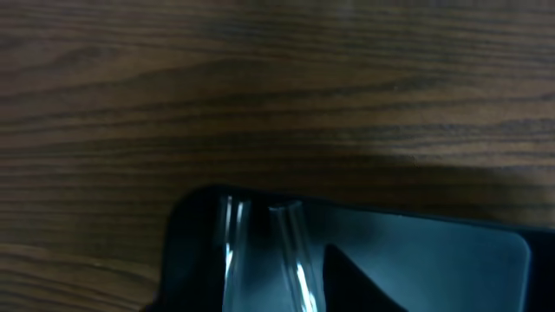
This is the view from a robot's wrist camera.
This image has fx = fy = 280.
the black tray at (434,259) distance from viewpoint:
15.0 cm
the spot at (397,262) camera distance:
15.1 cm
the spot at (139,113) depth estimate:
16.2 cm
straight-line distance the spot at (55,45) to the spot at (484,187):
25.7 cm
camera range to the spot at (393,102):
15.4 cm
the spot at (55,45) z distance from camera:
16.5 cm
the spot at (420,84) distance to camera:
15.3 cm
